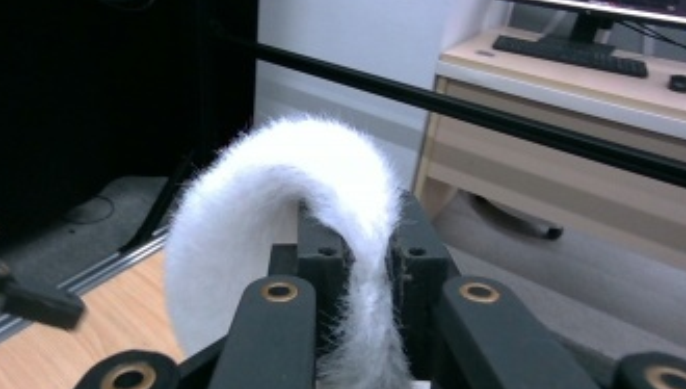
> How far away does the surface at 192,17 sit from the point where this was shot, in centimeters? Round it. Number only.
136
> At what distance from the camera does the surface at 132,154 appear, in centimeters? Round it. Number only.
168
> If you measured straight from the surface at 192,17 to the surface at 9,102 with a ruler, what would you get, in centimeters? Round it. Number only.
58
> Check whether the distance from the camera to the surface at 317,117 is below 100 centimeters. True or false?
False.
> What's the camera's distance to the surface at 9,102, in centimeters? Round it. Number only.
122
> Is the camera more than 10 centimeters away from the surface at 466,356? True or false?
False.
